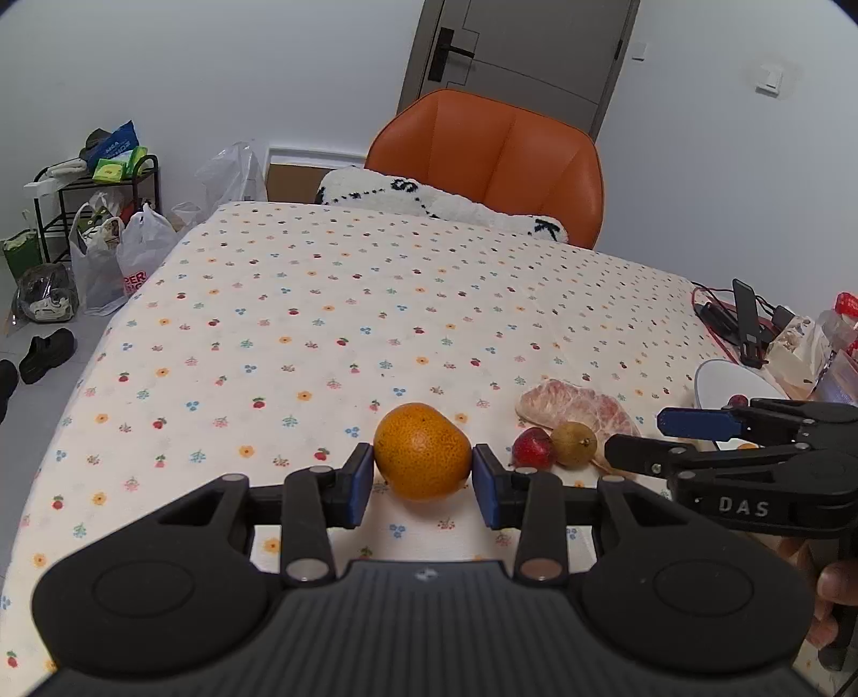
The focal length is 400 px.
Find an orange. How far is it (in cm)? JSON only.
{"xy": [422, 452], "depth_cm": 14.0}
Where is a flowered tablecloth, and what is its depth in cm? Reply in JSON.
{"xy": [333, 301], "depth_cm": 28.6}
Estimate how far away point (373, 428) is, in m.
0.207
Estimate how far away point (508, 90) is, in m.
1.351
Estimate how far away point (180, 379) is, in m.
0.197
